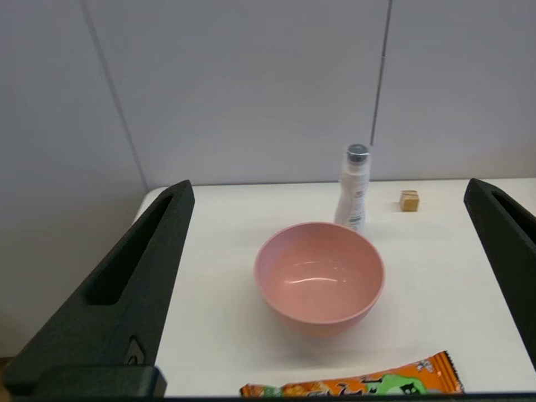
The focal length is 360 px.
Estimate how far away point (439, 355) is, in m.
0.389
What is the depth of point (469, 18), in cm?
49.5
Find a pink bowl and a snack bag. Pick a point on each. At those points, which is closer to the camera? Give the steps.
Pink bowl: pixel (317, 263), depth: about 48.2 cm
Snack bag: pixel (427, 376), depth: about 35.9 cm
Compare the depths: 35.9 < 48.2
Closer: snack bag
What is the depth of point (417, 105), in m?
0.577
